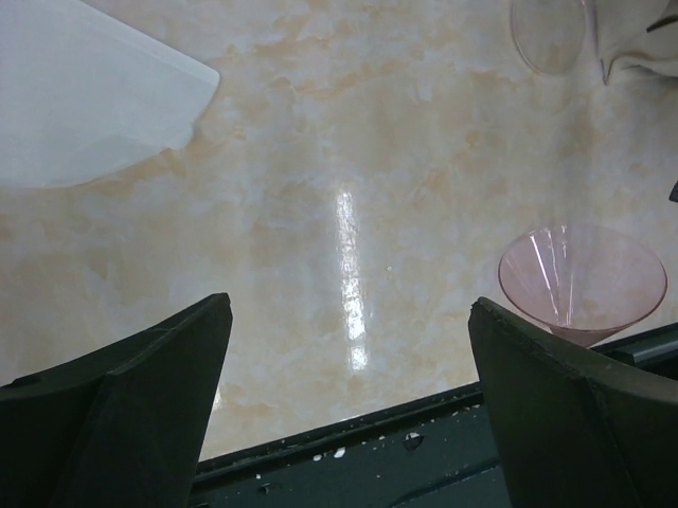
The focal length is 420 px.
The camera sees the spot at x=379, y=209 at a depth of 31 centimeters.
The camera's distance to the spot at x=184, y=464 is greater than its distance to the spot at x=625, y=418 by 5 centimeters.
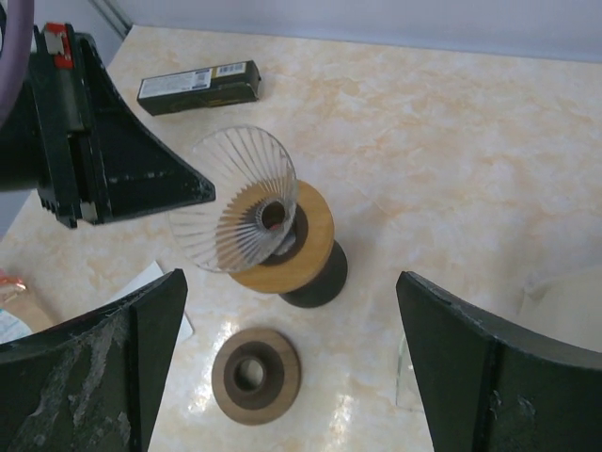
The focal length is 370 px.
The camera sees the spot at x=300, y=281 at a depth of 29 centimeters.
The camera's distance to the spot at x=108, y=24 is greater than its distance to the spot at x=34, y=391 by 62 centimeters.
